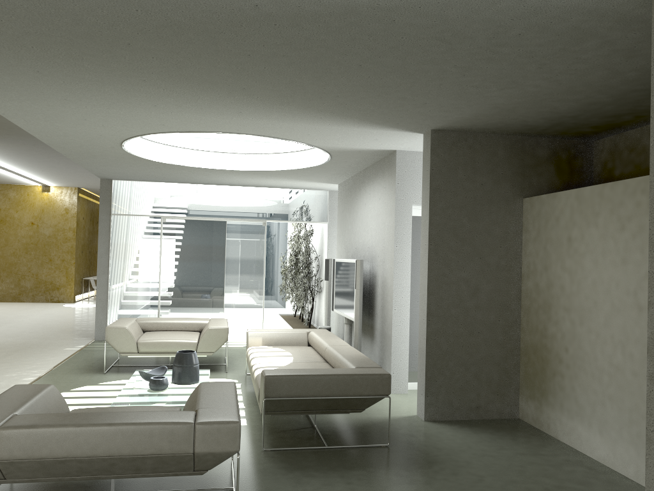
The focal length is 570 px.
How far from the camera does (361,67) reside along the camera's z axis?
11.9 ft

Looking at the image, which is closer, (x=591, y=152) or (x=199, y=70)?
(x=199, y=70)

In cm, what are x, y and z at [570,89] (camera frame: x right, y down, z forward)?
(170, -109, 395)

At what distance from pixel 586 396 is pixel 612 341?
0.55 meters

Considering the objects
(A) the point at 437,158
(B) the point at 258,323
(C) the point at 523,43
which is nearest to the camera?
(C) the point at 523,43

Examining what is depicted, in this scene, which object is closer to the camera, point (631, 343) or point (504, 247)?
point (631, 343)

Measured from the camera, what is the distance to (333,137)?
5.76m

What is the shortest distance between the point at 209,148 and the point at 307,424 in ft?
14.4

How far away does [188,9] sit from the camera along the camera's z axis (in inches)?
112

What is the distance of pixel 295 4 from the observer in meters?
2.74

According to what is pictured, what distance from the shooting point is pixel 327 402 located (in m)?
4.47

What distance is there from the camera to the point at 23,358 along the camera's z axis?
767cm

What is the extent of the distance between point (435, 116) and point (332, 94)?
106 centimetres

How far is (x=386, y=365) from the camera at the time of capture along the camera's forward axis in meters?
6.44

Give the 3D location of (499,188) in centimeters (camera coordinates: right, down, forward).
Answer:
(165, -54, 540)

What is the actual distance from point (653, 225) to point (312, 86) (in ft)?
7.93

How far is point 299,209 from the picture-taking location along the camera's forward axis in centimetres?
1012

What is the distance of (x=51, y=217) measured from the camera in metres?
16.0

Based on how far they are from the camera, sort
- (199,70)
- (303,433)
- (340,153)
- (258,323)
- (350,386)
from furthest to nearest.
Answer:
(258,323), (340,153), (303,433), (350,386), (199,70)

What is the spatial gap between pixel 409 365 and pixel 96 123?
4.17 meters

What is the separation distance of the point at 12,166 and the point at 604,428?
12606 millimetres

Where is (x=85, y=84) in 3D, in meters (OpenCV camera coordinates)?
(-1.77, -1.18, 4.16)

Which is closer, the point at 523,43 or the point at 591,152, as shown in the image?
the point at 523,43
